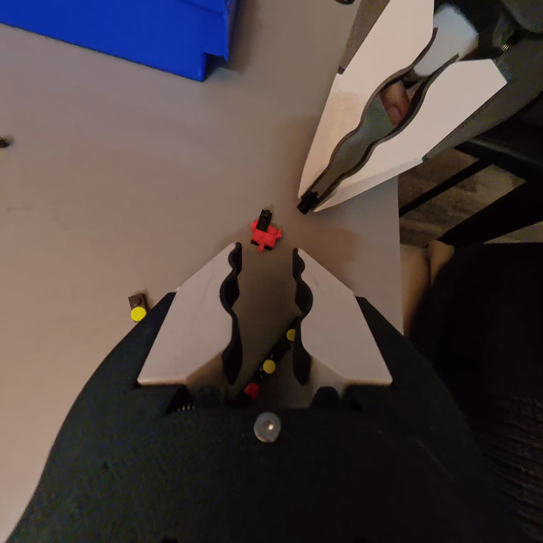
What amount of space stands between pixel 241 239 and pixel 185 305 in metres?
0.085

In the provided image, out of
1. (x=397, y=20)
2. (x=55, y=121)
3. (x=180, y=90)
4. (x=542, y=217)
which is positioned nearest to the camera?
(x=397, y=20)

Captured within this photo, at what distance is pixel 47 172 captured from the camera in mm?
145

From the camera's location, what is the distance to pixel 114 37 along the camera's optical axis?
15.6 centimetres

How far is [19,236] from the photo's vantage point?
134 mm

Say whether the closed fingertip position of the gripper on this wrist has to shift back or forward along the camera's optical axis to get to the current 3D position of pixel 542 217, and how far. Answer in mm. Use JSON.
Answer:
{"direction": "forward", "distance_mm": 92}

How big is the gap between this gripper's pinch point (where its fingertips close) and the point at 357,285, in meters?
0.075

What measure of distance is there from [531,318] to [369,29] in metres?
0.194

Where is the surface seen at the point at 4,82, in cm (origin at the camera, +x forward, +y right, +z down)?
(14.9, -17.5, -12.4)

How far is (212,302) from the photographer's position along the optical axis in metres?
0.090

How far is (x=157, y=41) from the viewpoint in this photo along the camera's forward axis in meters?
0.155

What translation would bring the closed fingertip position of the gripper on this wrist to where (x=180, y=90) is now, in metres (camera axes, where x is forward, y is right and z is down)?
(0.025, -0.071, -0.126)

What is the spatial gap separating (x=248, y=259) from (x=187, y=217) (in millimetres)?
51

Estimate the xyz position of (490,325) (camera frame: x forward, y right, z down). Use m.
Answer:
(0.164, 0.157, 0.039)

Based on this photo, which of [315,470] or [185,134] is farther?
[185,134]

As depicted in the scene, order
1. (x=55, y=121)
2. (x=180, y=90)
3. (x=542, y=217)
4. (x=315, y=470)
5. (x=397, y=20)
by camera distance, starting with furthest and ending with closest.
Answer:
(x=542, y=217) > (x=180, y=90) > (x=55, y=121) > (x=397, y=20) > (x=315, y=470)

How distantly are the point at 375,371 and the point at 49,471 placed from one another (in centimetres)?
7.9

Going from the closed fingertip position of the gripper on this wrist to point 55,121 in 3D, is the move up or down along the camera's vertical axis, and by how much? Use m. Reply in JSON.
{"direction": "up", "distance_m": 0.085}

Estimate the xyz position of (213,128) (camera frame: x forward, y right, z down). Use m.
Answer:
(0.177, -0.045, -0.111)

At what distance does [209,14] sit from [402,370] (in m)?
0.210

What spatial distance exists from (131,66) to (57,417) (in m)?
0.238

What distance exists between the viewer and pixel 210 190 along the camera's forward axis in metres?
0.167

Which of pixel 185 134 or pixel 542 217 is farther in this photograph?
pixel 542 217

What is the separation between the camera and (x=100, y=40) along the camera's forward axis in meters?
0.159

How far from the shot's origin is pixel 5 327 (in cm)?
12.4

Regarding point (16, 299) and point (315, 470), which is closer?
point (315, 470)

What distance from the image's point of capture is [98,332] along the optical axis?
0.438 ft
